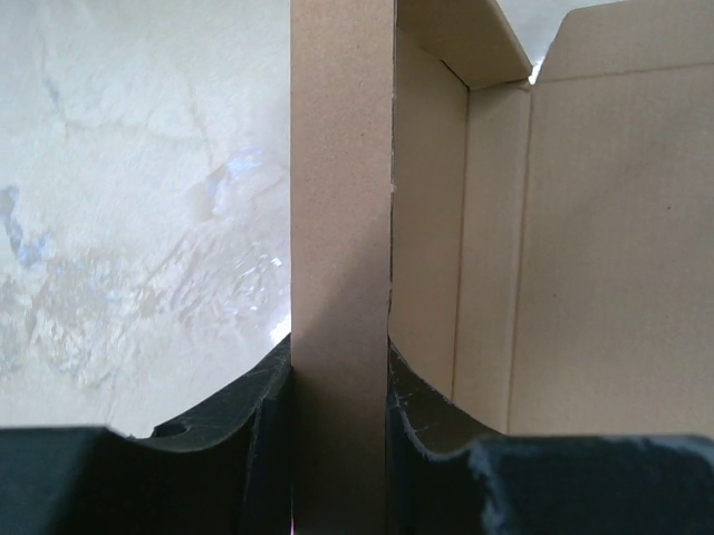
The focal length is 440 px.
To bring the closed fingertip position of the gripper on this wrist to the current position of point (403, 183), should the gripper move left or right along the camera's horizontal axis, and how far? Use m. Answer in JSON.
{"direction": "right", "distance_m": 0.022}

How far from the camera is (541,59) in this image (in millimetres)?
200

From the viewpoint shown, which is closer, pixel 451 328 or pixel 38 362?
pixel 451 328

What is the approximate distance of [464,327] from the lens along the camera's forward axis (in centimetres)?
21.6

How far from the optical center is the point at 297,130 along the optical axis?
97 mm

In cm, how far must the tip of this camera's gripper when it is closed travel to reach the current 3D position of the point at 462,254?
9.3

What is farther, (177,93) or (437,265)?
(177,93)

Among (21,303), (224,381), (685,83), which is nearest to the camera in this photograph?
(685,83)

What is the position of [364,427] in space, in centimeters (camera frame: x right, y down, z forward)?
(0.0, 3.7, 10.2)

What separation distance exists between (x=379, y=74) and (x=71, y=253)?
0.261 meters

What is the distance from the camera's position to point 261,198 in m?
0.239

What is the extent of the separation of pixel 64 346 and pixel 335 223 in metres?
0.269

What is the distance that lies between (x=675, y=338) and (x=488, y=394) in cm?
8.5

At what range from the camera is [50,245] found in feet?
0.897

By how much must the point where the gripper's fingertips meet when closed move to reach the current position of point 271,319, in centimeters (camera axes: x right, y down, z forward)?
(-4.4, 0.3, 9.7)

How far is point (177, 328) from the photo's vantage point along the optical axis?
259 mm

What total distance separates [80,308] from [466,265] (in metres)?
0.239

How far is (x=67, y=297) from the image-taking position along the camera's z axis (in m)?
0.275

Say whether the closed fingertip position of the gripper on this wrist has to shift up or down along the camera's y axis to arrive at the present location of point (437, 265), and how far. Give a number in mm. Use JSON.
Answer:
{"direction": "up", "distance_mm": 27}

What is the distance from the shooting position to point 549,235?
0.654 feet

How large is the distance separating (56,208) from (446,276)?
9.61 inches

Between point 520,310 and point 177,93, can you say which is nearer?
point 520,310

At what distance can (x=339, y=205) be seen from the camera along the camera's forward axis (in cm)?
9.6

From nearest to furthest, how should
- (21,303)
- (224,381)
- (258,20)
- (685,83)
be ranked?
(685,83) → (258,20) → (224,381) → (21,303)

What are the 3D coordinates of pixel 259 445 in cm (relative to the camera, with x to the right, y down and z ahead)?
(-1.8, 3.0, 7.4)

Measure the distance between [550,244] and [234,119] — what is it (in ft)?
0.577

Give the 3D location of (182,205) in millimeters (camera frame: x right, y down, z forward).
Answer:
(-105, -38, 250)
